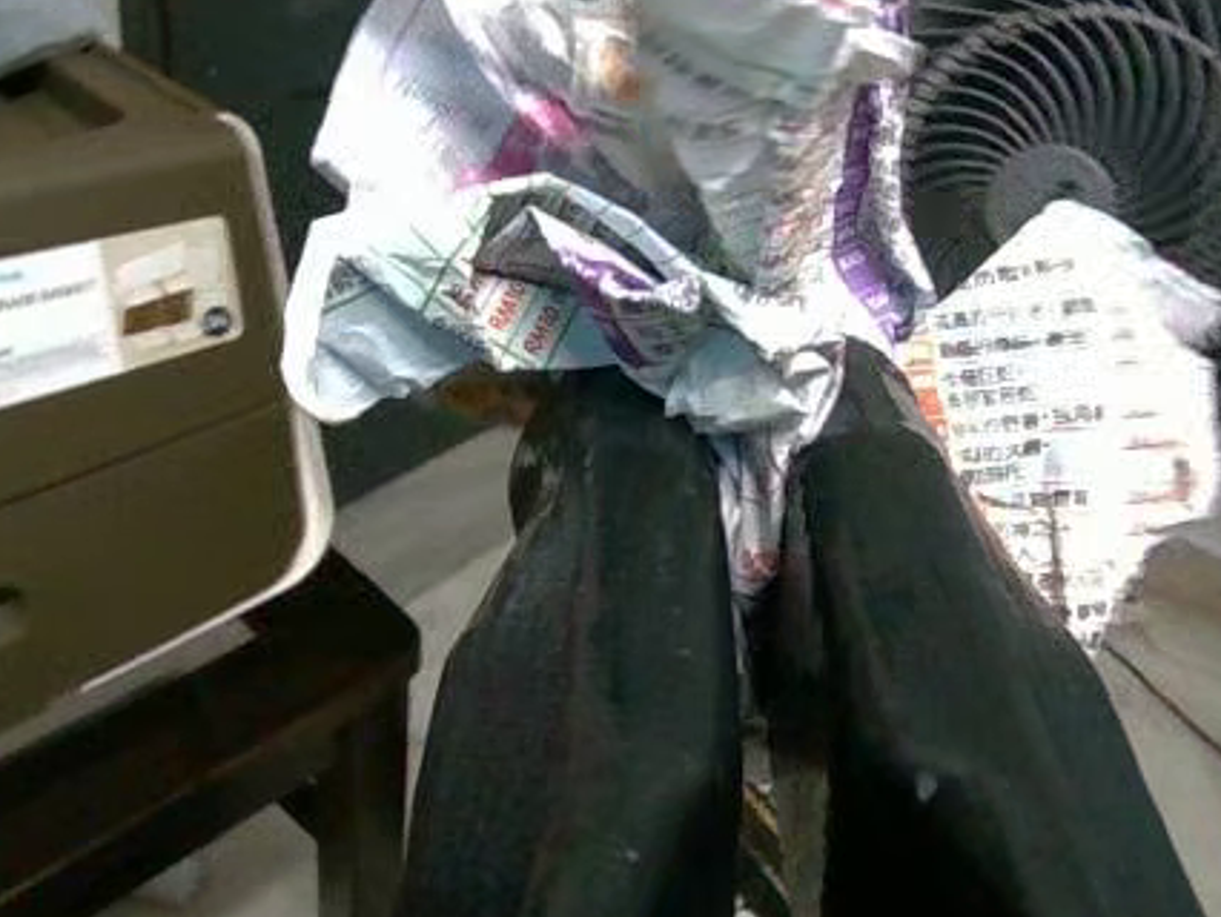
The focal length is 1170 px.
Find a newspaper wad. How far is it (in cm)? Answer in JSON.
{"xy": [629, 164], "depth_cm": 8.2}
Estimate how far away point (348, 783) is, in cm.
62.5
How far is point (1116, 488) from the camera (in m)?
0.107
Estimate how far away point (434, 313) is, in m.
0.080
